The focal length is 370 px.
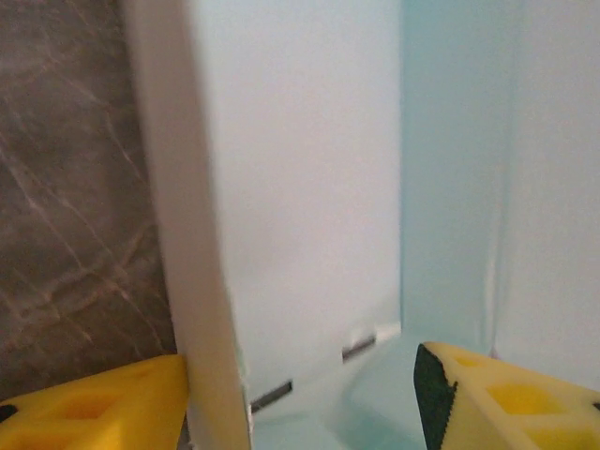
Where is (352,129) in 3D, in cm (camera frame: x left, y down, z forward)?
(-2.1, -3.5, 13.5)

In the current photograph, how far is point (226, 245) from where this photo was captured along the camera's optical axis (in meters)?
0.112

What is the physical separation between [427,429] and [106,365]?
8.0 centimetres

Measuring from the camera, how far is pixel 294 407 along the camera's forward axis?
0.445ft

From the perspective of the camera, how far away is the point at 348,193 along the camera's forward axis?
14.0 centimetres

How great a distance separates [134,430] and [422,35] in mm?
155

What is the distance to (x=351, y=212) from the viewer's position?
142 millimetres

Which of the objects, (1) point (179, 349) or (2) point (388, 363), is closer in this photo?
(1) point (179, 349)

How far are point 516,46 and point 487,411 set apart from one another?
0.426 ft

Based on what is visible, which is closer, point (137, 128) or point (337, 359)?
point (137, 128)

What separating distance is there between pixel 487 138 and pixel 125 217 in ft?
0.443

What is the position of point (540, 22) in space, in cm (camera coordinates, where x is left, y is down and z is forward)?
(-8.5, -7.0, 12.6)

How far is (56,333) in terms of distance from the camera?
83mm

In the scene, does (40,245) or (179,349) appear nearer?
(40,245)

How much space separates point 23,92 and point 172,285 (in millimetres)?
53

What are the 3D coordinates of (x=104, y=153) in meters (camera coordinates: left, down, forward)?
(0.044, -0.017, 0.084)

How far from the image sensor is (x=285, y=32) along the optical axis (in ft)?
0.360

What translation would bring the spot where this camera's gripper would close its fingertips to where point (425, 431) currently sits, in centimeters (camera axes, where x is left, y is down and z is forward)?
(-3.0, 1.4, -0.6)

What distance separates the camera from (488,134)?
146mm

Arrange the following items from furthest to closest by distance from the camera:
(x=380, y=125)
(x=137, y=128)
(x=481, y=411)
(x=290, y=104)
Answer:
(x=380, y=125)
(x=290, y=104)
(x=137, y=128)
(x=481, y=411)

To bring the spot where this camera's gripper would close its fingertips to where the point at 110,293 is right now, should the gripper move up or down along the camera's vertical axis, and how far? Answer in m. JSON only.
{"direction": "up", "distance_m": 0.018}

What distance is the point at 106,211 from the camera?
86mm

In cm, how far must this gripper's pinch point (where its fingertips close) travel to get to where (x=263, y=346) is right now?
3.3

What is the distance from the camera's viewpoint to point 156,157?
0.091 metres

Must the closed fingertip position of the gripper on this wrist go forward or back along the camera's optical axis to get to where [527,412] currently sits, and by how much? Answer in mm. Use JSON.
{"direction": "back", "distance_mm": 24}

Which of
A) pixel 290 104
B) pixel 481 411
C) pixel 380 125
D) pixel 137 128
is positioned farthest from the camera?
pixel 380 125

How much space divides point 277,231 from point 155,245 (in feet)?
0.135
